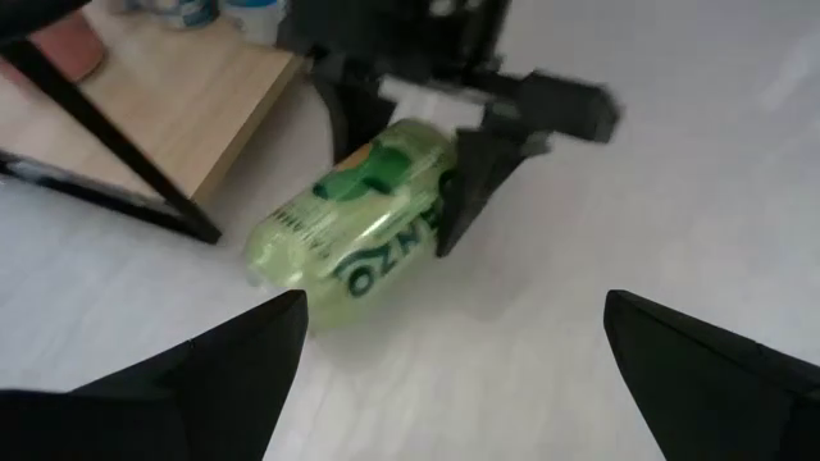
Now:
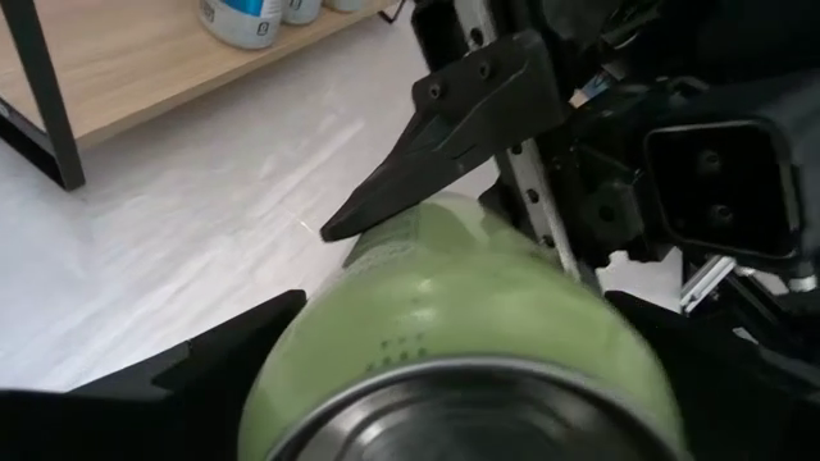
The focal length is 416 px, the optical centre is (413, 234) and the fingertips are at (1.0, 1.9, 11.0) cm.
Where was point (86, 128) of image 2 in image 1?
[194, 185]
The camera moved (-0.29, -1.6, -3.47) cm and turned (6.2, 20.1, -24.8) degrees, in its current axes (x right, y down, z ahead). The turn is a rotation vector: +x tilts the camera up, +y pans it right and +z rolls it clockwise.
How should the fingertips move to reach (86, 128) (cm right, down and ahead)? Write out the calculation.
In image 1: (194, 185)
Lens distortion: small
With the camera's turn undone = (194, 185) rotated by (-6.2, -20.1, 24.8) degrees = (16, 75)
Shift in x = 16 - 86 = -70 px
Pixels from centre = 16 - 413 = -397 px
Depth = (focal length * move right - pixels from centre * move ahead) / shift = (416 * (-0.29) - (-397) * (-3.47)) / (-70) = (-120.64 - 1377.59) / (-70) = -1498.23 / (-70) = 21.4 cm
Right of the camera: about -17.1 cm
Down from the camera: about -5.5 cm
From the fingertips = (right, down, depth) - fingertips = (-17.1, -5.5, 21.4) - (1.0, 1.9, 11.0) = (-18.1, -7.4, 10.4) cm
Would closing now pinch that exact spot? no
